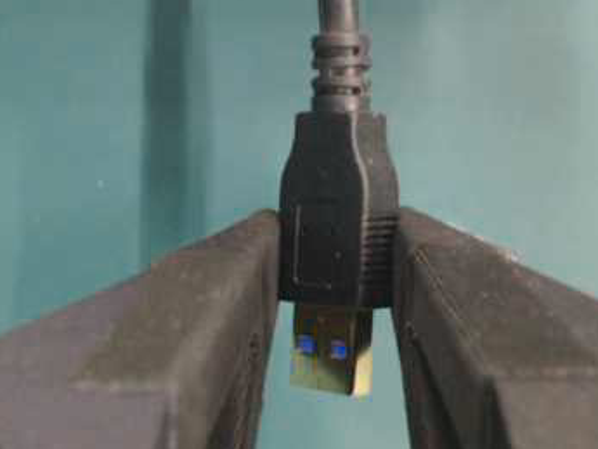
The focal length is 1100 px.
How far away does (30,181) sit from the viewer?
18.3cm

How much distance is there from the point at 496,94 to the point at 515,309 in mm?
98

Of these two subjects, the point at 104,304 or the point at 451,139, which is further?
the point at 451,139

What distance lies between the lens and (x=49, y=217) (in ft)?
0.602

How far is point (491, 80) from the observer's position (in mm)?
192

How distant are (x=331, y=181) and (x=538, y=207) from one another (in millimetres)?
56

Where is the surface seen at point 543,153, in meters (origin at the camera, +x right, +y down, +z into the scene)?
(0.043, -0.012, 0.193)

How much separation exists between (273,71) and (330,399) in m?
0.057

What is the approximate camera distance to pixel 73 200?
7.24 inches

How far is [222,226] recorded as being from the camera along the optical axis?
187mm

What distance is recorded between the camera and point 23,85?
0.601 ft

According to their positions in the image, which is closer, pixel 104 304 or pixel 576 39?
pixel 104 304

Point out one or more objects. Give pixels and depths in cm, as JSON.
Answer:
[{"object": "black plug", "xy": [337, 208], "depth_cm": 15.1}]

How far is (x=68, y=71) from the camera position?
7.24 inches

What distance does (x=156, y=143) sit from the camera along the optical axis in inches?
7.31

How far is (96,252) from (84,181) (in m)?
0.012

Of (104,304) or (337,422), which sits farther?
(337,422)

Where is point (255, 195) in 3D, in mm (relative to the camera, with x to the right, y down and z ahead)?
(-7, -5, 188)
